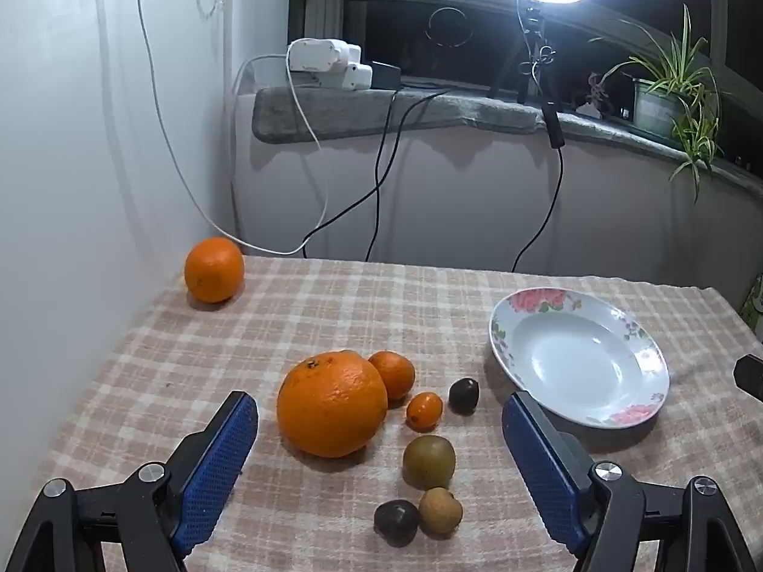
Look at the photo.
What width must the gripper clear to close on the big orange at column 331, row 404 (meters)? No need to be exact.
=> 0.07 m
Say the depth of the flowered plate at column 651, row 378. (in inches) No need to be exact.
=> 10 in
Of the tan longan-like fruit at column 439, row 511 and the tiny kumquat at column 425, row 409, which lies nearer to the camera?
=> the tan longan-like fruit
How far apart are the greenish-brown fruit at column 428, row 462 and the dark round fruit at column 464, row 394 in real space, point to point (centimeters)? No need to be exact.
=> 7 cm
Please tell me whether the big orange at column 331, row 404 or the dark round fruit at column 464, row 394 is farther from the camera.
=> the dark round fruit
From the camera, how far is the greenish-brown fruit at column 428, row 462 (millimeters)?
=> 209 mm
